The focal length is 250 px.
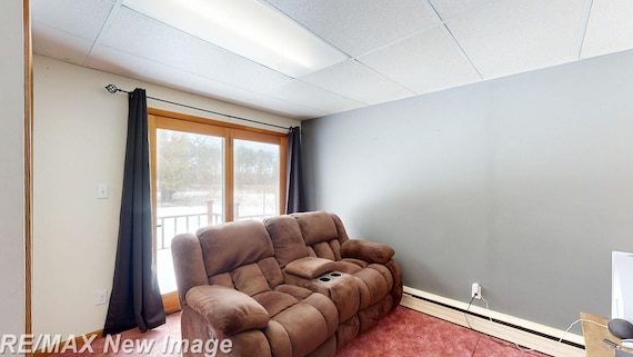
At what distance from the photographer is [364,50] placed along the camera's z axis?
6.03 feet

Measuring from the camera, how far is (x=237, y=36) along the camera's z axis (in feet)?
5.67

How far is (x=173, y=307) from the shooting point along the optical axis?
2657 mm

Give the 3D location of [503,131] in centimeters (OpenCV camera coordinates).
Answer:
(169, -42, 224)

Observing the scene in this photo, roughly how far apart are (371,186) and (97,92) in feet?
9.37

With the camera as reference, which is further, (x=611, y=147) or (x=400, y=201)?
(x=400, y=201)

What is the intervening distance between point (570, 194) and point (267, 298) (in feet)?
8.19

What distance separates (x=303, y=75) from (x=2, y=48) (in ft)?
6.19

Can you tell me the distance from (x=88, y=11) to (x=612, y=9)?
9.44 ft

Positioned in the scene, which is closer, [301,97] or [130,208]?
[130,208]

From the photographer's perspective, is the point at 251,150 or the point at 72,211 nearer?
the point at 72,211

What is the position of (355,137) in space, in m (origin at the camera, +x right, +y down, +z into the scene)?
(0.53, -0.54, 3.34)

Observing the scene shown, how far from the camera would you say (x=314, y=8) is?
1.41 meters

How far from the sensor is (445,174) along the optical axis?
8.41 ft

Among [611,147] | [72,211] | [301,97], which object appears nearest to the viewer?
[611,147]

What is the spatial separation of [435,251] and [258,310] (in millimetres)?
1968

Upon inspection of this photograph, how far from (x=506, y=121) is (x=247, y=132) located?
284 centimetres

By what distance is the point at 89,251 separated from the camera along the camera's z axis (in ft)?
7.17

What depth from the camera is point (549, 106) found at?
2031 mm

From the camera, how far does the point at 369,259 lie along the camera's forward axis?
2630 mm

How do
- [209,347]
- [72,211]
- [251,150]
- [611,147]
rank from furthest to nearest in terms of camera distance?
1. [251,150]
2. [72,211]
3. [611,147]
4. [209,347]

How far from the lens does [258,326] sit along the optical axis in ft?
4.70

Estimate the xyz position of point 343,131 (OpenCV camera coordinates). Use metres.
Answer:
(0.38, -0.64, 3.48)
